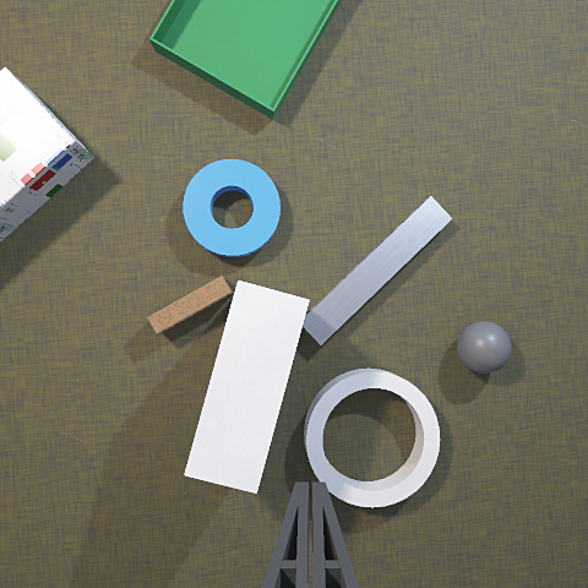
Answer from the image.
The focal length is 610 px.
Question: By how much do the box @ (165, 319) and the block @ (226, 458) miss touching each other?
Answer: 0.6 cm.

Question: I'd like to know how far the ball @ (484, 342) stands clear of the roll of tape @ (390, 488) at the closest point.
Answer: 3.9 cm.

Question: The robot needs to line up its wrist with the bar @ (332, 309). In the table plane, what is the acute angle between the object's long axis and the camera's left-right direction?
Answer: 44 degrees.

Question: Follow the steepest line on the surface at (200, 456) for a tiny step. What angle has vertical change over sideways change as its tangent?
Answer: 0 degrees.

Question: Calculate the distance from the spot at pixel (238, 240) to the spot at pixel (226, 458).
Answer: 16.6 cm.

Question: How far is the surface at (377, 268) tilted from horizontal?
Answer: 0 degrees.

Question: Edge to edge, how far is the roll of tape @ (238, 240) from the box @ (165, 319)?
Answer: 1.5 cm.

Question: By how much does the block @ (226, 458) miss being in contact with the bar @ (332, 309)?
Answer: 0.4 cm.

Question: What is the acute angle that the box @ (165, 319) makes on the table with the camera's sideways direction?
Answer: 30 degrees.

